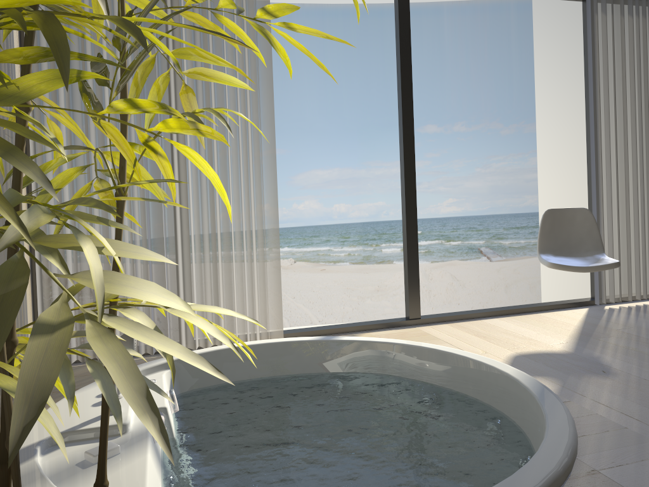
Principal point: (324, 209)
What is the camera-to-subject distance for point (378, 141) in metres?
13.9

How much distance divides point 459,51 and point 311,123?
13.4 ft

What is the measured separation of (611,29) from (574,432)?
3042 mm

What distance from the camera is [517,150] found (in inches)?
546

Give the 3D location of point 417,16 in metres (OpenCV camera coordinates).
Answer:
(2.31, -4.79, 13.88)

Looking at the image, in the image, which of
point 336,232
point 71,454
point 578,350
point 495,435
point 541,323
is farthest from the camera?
point 336,232

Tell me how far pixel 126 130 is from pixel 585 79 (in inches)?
151

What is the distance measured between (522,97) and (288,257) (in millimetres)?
6981

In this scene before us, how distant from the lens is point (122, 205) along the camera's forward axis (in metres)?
0.57

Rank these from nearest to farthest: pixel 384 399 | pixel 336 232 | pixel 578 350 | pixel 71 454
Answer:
1. pixel 71 454
2. pixel 384 399
3. pixel 578 350
4. pixel 336 232

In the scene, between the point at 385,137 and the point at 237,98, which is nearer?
the point at 237,98

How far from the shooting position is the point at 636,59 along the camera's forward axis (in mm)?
3704

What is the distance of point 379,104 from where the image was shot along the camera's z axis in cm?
1389

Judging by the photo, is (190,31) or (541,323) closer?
(190,31)

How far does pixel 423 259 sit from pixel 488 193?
230 centimetres

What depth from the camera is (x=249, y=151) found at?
2958 mm

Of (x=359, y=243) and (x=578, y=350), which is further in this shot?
(x=359, y=243)

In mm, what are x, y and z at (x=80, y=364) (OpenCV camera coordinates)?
(-1224, 777, 2810)

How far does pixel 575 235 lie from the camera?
10.9 ft

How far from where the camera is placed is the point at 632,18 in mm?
3661

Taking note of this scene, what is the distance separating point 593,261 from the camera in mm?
3096

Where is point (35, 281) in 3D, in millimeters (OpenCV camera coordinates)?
(-1430, 354, 2779)

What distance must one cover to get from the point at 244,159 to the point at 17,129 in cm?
266
